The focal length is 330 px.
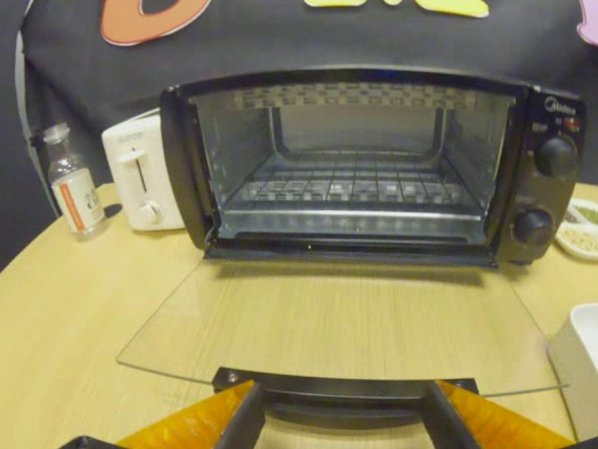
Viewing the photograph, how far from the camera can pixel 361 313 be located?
0.251m

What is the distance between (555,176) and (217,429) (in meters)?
0.289

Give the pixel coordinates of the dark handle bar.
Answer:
(346,389)

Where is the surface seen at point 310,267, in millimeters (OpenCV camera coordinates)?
(11, 49, 321)

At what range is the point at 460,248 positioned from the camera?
0.270 meters

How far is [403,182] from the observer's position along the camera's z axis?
364mm

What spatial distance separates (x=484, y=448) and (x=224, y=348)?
0.656 ft

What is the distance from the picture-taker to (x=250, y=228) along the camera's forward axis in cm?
31.4

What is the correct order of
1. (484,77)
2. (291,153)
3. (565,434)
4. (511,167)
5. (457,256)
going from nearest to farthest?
1. (565,434)
2. (484,77)
3. (511,167)
4. (457,256)
5. (291,153)

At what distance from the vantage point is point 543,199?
218mm

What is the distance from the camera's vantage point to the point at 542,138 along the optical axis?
7.55 inches

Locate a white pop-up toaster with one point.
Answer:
[143,171]

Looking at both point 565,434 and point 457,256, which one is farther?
point 457,256

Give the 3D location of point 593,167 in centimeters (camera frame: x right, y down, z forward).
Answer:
(66.9, -18.8, 51.6)

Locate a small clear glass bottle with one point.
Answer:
(75,186)

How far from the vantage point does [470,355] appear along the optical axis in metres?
0.192

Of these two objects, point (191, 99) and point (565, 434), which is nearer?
point (565, 434)

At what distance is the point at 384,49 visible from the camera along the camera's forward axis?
0.507 metres

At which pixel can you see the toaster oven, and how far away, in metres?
[371,165], 0.443 metres

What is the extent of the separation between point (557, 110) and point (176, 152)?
310 mm

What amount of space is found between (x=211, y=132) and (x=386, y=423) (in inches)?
11.19
